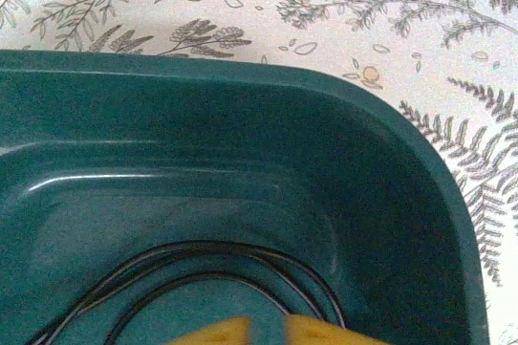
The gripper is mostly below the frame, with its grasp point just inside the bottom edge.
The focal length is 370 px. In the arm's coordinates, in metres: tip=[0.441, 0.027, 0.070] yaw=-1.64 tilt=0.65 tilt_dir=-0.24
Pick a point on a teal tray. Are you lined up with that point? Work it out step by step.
Teal tray: at (433, 204)
Spot straight below the gripper: (250, 313)
Error right in the picture ≈ 0.042 m
Error up in the picture ≈ 0.032 m
Picture right, in the arm's axes = (cos(yaw), sin(yaw)) = (cos(-1.64), sin(-1.64)) = (-0.069, -0.998)
Picture up, in the arm's axes = (-sin(yaw), cos(yaw)) = (0.998, -0.069)
Move = error right × picture right + error up × picture up = 0.042 × (-0.069, -0.998) + 0.032 × (0.998, -0.069) = (0.029, -0.044) m
New position = tip + move = (0.441, 0.027) + (0.029, -0.044) = (0.470, -0.017) m
Length of the move = √(0.029² + (-0.044)²) = 0.053 m
Lined up (within 0.02 m)? 0.053 ≥ 0.02, so no
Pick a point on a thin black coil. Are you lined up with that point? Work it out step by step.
Thin black coil: at (233, 247)
Spot straight below the gripper: (250, 313)
Error right in the picture ≈ -0.007 m
Error up in the picture ≈ 0.026 m
Picture right, in the arm's axes = (cos(yaw), sin(yaw)) = (cos(-1.64), sin(-1.64)) = (-0.069, -0.998)
Picture up, in the arm's axes = (-sin(yaw), cos(yaw)) = (0.998, -0.069)
Move = error right × picture right + error up × picture up = -0.007 × (-0.069, -0.998) + 0.026 × (0.998, -0.069) = (0.026, 0.005) m
New position = tip + move = (0.441, 0.027) + (0.026, 0.005) = (0.467, 0.032) m
Length of the move = √(0.026² + 0.005²) = 0.026 m
Lined up (within 0.02 m)? 0.026 ≥ 0.02, so no
